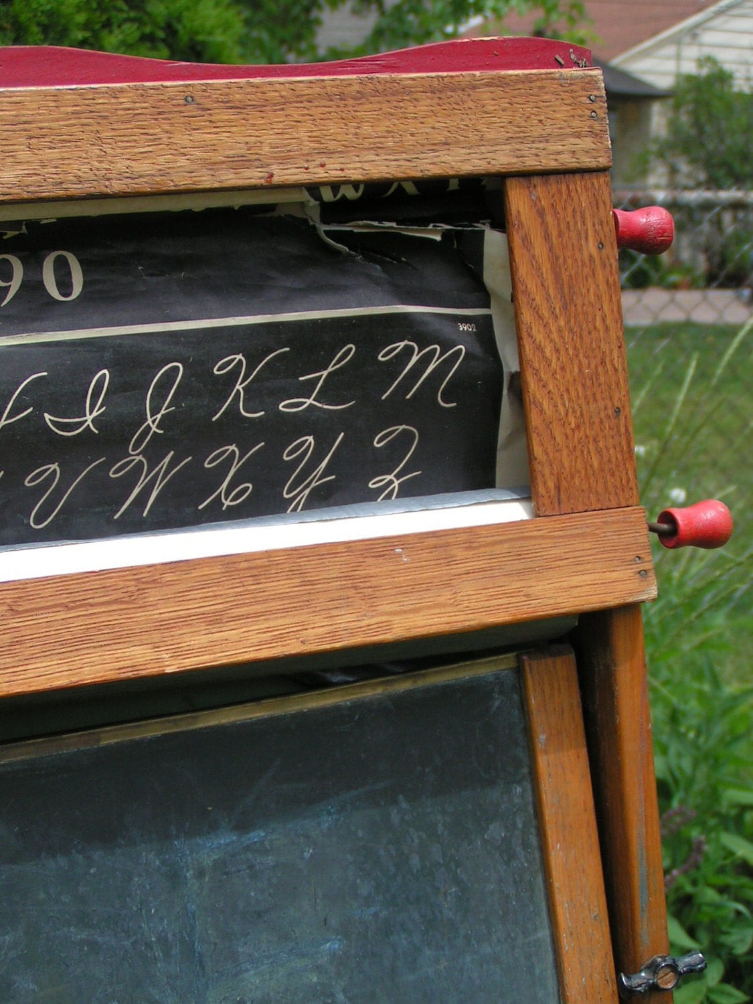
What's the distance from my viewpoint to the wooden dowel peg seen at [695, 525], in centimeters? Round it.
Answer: approximately 66 cm
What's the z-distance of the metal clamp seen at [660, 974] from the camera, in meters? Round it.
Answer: approximately 0.67 m
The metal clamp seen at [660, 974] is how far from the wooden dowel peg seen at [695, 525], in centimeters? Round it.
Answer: approximately 21 cm
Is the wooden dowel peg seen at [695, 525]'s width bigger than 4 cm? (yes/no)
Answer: no
